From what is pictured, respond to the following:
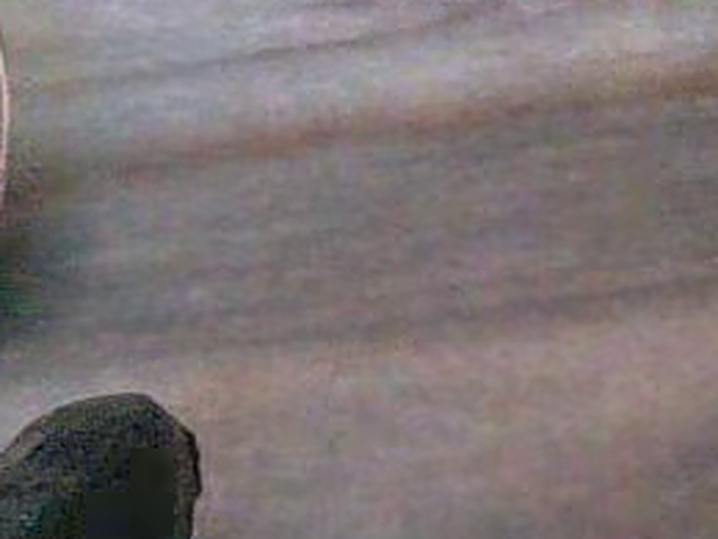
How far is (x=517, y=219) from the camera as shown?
0.129m

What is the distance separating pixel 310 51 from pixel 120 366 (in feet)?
0.185

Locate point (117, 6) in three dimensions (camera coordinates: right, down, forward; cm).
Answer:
(-3.4, -3.7, 17.1)

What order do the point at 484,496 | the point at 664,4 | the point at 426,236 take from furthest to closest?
the point at 664,4, the point at 426,236, the point at 484,496

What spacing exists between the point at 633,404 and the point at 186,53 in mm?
84

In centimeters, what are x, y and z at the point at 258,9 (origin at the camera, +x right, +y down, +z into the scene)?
(-1.4, -3.6, 16.5)

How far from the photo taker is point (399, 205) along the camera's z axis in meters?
0.133

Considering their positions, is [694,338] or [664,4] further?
[664,4]

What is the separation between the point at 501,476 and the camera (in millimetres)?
104

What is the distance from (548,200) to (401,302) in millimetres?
22

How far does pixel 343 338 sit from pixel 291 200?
2.4 cm

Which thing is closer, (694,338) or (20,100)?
(694,338)

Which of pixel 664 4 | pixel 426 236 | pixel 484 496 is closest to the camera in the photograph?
pixel 484 496

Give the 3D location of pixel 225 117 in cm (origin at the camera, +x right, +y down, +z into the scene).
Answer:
(-1.7, -1.9, 14.9)

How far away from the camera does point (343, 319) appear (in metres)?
0.122

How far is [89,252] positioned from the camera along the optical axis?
5.28 inches

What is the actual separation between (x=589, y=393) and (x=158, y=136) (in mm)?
68

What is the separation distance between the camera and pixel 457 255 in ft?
0.412

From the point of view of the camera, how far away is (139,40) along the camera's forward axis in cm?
16.4

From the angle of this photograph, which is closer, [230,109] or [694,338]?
[694,338]

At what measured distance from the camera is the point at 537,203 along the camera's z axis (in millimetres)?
130

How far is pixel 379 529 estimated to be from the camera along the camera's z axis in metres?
0.102
